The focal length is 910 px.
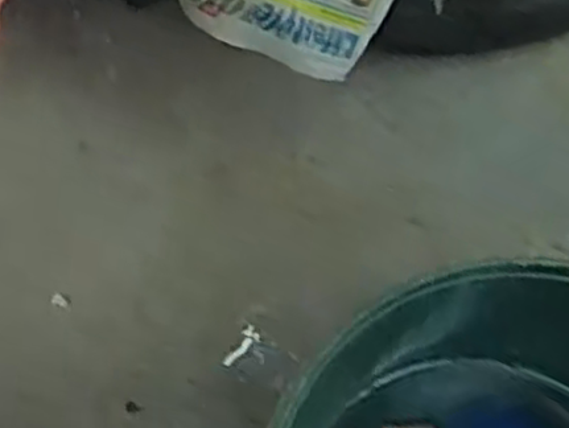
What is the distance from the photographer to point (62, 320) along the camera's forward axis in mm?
821

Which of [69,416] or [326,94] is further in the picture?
[326,94]

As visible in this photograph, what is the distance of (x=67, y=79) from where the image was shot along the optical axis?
88.6cm

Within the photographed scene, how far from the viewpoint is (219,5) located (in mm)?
588

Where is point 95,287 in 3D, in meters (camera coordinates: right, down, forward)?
(-0.174, 0.068, 0.834)

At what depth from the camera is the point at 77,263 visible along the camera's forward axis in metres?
0.843

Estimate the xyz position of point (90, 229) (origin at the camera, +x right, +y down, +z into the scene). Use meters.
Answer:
(-0.184, 0.014, 0.856)

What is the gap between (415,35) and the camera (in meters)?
0.862

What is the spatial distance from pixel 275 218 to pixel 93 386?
23.9cm

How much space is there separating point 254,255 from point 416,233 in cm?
16.1

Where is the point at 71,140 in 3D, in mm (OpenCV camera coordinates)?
(-207, -72, 878)

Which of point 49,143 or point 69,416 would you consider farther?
point 49,143

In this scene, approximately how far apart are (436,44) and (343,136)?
0.133 meters

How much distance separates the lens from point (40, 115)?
0.884 metres

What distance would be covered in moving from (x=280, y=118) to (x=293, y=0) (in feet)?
0.839

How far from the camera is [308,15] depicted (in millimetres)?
642

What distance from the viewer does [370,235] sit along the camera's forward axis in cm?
87.3

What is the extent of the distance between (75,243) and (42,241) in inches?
1.25

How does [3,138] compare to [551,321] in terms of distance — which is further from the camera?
[3,138]

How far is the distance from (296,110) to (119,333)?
0.265 m

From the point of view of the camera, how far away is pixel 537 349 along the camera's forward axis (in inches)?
31.97
